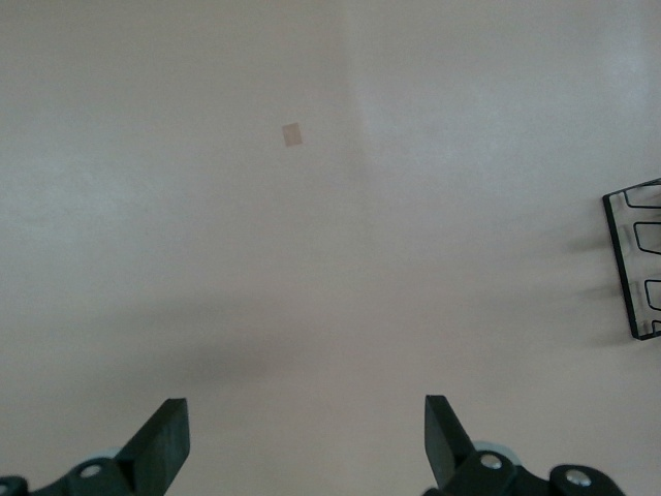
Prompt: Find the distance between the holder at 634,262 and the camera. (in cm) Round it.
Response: Close to 59 centimeters.

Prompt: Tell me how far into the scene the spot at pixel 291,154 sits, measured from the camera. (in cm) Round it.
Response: 57 centimeters or so.

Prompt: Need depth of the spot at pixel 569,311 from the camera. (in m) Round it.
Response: 0.60 meters.

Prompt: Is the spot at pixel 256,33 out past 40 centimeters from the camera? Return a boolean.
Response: true

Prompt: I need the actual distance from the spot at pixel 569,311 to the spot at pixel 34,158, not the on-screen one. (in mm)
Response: My estimate is 808 millimeters.

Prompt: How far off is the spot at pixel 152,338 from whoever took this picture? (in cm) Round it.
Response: It's roughly 59 centimeters from the lens.

